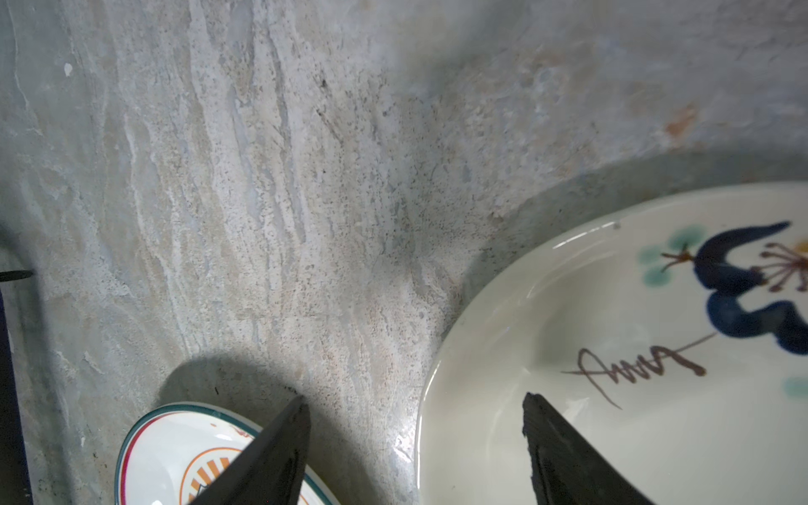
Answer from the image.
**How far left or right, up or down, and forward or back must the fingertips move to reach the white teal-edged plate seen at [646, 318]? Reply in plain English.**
Go 85 millimetres to the right, 21 millimetres up and 20 millimetres forward.

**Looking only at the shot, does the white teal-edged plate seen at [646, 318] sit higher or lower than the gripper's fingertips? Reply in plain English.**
The white teal-edged plate seen at [646, 318] is higher in the shot.

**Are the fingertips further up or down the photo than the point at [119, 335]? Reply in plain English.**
In the photo, the fingertips appear further down.

